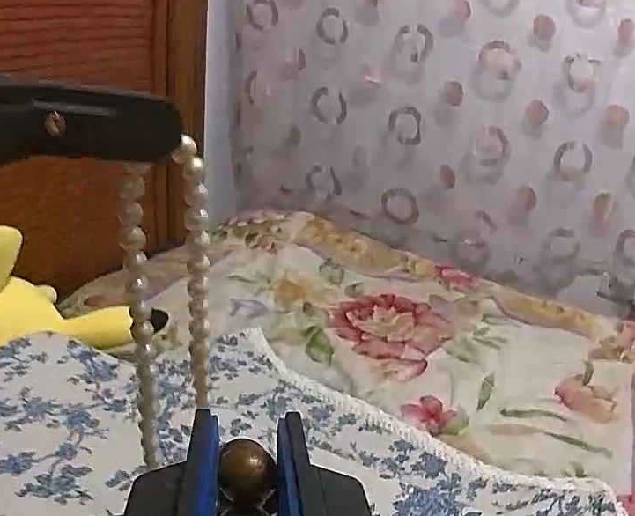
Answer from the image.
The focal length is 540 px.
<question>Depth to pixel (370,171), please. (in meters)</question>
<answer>2.150</answer>
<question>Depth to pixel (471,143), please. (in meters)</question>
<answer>1.952</answer>
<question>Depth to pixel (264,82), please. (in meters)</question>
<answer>2.204</answer>
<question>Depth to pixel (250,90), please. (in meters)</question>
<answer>2.239</answer>
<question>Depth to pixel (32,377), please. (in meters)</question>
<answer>0.431</answer>
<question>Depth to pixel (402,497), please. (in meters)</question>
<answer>0.353</answer>
